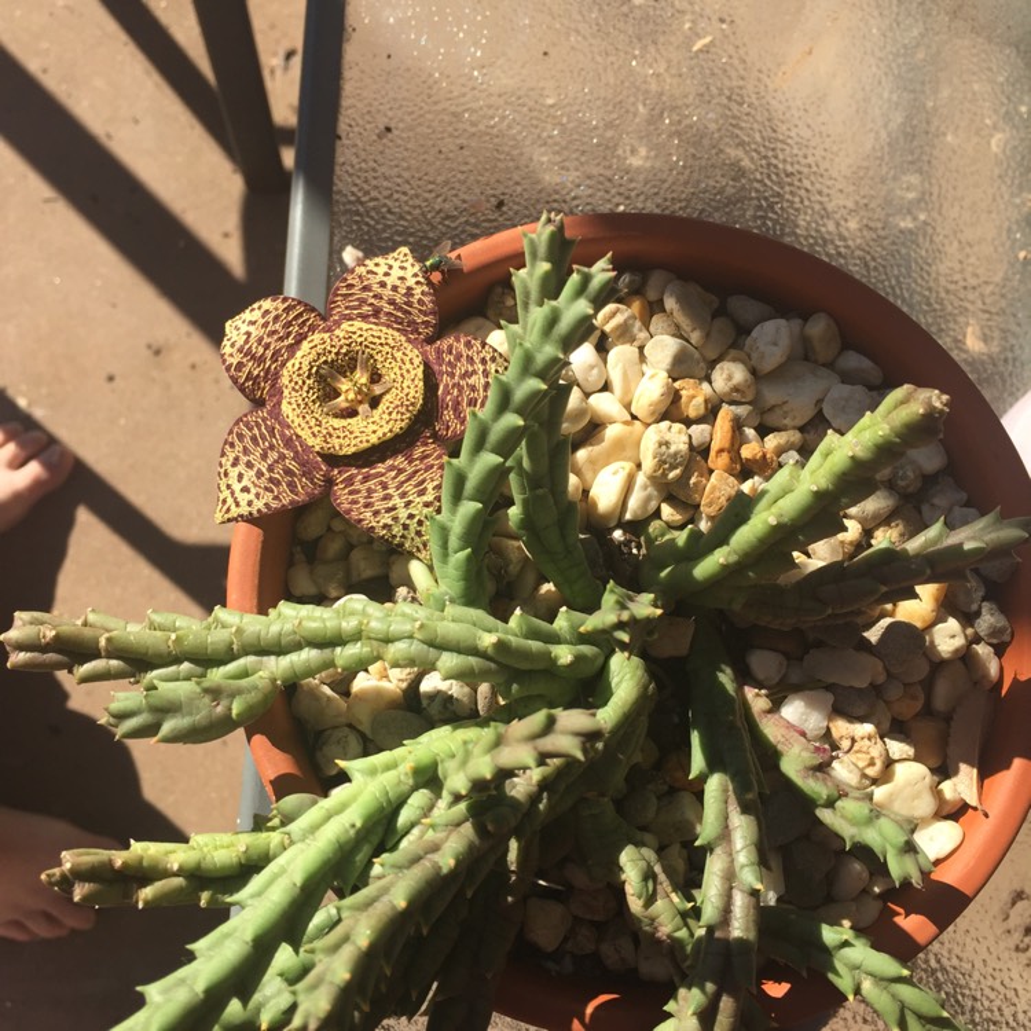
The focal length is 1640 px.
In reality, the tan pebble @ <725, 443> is 0.007 meters wide.
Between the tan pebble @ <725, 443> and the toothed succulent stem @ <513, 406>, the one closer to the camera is the toothed succulent stem.
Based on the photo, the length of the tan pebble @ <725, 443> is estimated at 0.016 meters.
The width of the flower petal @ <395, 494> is 0.026 meters.
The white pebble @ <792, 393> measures 0.015 meters across.
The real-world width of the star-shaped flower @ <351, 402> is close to 0.061 meters.
